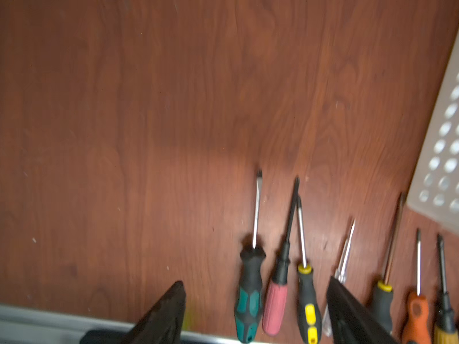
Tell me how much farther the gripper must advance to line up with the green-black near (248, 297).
66 mm
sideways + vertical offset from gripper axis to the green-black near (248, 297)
8 mm left; 108 mm down
